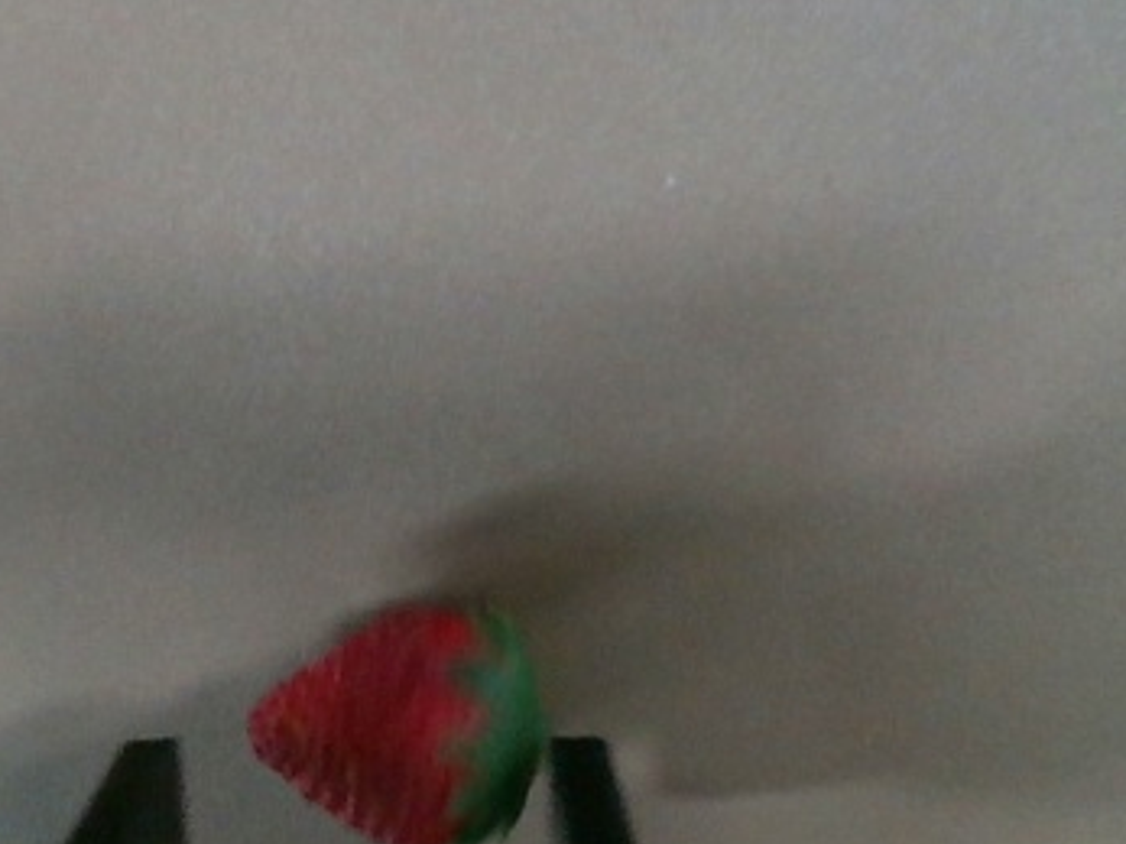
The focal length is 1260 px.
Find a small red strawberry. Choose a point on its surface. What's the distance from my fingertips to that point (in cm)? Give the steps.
Where the fingertips would meet: at (363, 797), depth ≈ 16.4 cm
Small red strawberry: at (413, 732), depth ≈ 14.7 cm
Ahead = object depth − fingertip depth = 14.7 − 16.4 = -1.7 cm
Right of the fingertips ≈ 0.7 cm
Down from the fingertips ≈ -1.4 cm
Distance = √(ahead² + right² + down²) = √((-1.7)² + 0.7² + (-1.4)²) = 2.3 cm
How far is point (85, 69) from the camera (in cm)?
17.2
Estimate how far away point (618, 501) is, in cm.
16.5
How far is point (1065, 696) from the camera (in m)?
0.15
